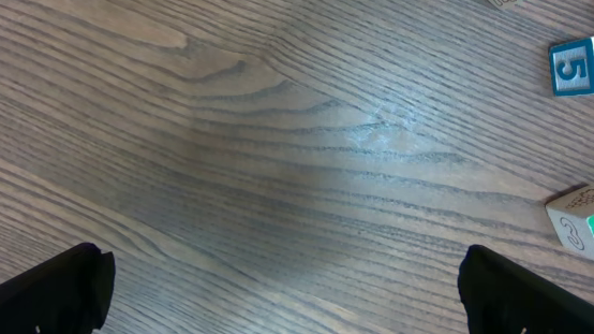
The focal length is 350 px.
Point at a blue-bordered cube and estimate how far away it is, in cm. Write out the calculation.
Location: (583, 58)
Endpoints: (581, 39), (587, 94)
Apparent size = √((587 - 581)² + (94 - 39)²) = 55 px
Real size ≈ 2.9 cm
Depth = focal length × real size / apparent size = 350 × 2.9 / 55 = 18.5 cm
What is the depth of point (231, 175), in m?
0.222
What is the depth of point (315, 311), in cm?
22.4
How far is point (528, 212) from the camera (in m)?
0.214
